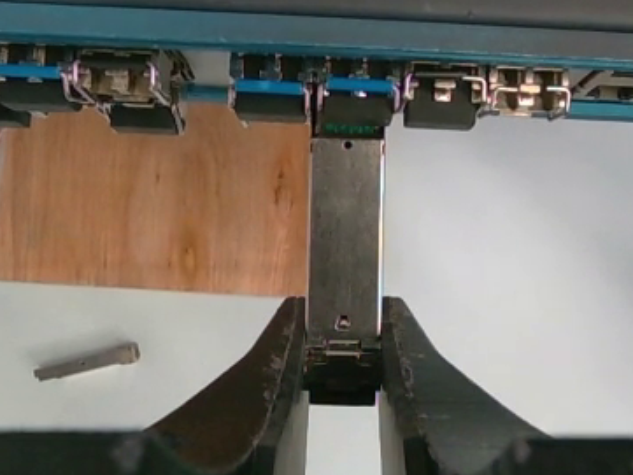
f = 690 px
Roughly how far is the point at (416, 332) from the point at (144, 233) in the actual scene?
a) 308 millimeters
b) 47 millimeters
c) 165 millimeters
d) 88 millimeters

a) 308 millimeters

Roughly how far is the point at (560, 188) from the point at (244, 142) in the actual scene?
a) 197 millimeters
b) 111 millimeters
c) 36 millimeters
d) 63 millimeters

a) 197 millimeters

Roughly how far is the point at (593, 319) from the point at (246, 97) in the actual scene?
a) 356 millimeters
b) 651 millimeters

a) 356 millimeters

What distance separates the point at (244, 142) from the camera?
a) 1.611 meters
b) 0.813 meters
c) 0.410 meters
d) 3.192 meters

c) 0.410 meters

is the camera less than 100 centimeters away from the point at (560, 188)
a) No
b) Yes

b) Yes

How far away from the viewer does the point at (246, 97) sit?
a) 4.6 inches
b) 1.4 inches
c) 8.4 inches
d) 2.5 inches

a) 4.6 inches

